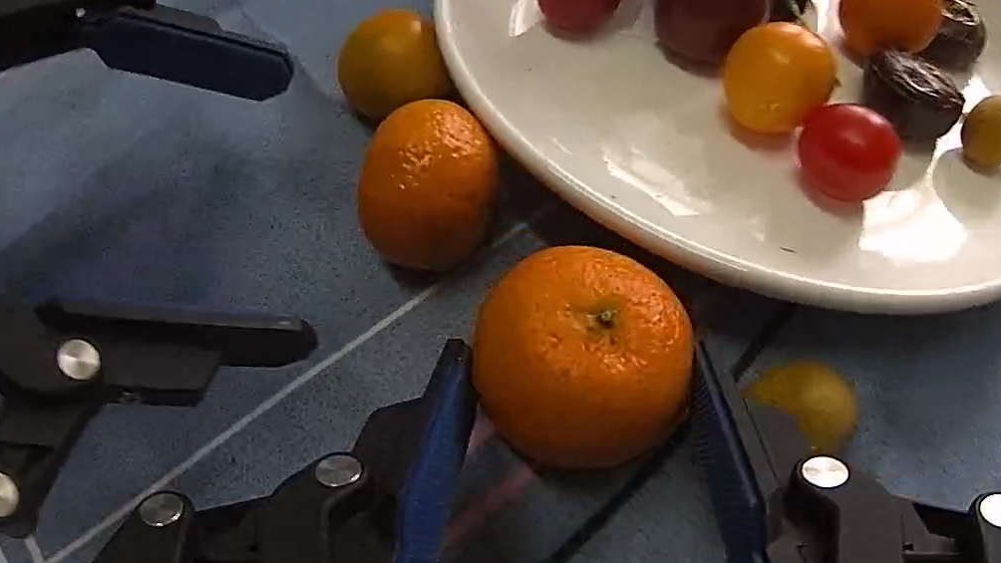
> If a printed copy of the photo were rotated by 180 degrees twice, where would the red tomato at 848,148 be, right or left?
Right.
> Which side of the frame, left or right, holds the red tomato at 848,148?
Right.
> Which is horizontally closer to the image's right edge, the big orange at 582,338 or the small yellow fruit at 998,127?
The small yellow fruit.
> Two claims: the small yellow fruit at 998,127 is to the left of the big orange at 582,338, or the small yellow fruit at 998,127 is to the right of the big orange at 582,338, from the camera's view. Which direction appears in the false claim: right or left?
Left.
